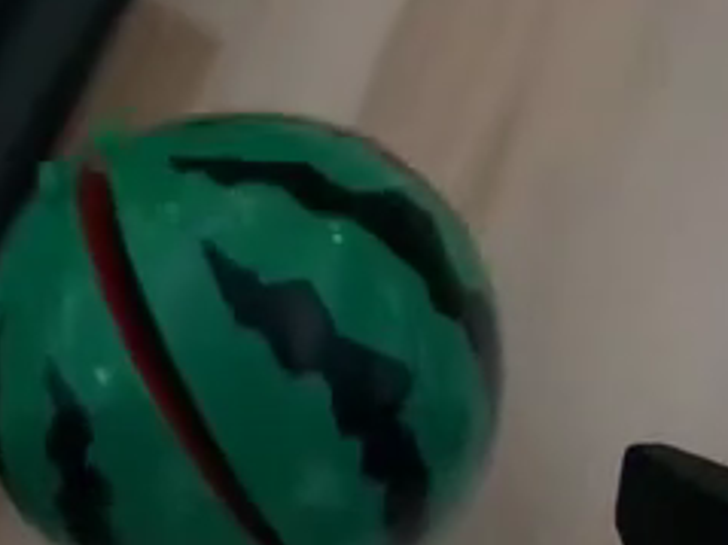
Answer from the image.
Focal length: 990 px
Say which is nearer to the lens: pixel column 552, row 65 or pixel column 16, row 376.
pixel column 16, row 376
What's the depth of pixel column 175, row 25 in this frame (millimetres)? Just the number.
155
Pixel column 239, row 138 and pixel column 668, row 232: which is further from the camera?
pixel column 668, row 232
Estimate depth: pixel column 223, row 190. Measure in millimetres. Just the number.
99
How far apart are pixel column 175, row 25 and pixel column 552, row 65 in real space, point to point (millimetres)? Just the number.
59
how far away is pixel column 400, row 333 from the camera in this shot
Measure in millimetres. Just the number.
100
Give me the direct distance from pixel column 16, row 376 to pixel column 400, row 333. Measure in millimetres. Just the number.
40
